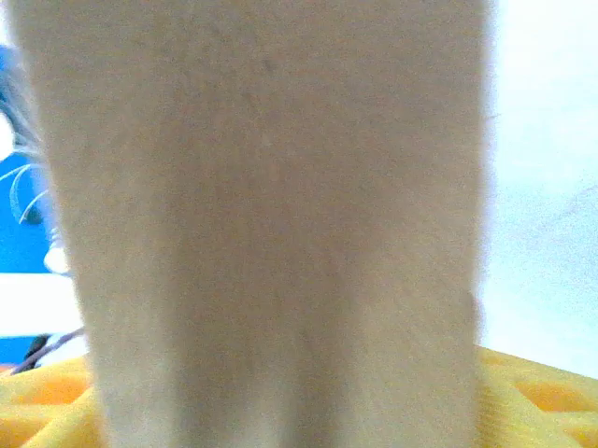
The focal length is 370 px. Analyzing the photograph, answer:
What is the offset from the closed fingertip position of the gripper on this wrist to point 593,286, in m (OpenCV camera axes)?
(0.210, 0.011, 0.165)

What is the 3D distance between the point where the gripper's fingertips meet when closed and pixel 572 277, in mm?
272

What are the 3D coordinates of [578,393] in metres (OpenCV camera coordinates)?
(0.053, 0.032, 0.069)

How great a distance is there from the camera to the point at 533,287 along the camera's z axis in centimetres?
29.9

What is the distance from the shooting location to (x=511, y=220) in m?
0.320

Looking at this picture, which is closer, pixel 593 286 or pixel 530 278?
pixel 593 286

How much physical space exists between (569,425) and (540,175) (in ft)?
0.972

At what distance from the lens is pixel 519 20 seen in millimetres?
325

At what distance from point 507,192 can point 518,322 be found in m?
0.113

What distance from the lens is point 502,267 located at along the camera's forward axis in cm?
32.6

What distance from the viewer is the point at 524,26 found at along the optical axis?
319 millimetres

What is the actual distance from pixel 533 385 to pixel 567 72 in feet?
1.011

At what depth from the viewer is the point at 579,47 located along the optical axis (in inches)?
10.94

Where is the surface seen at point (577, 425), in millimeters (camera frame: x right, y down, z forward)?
(45, 32, 59)

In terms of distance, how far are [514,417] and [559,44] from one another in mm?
337

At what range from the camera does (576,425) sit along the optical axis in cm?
5.9

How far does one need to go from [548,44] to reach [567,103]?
0.057 meters

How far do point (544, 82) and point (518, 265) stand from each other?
15.4 cm

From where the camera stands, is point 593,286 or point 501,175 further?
point 501,175

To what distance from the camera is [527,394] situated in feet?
0.234

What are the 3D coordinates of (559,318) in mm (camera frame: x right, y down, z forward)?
(201, 73, 279)

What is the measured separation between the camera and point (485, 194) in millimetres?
346
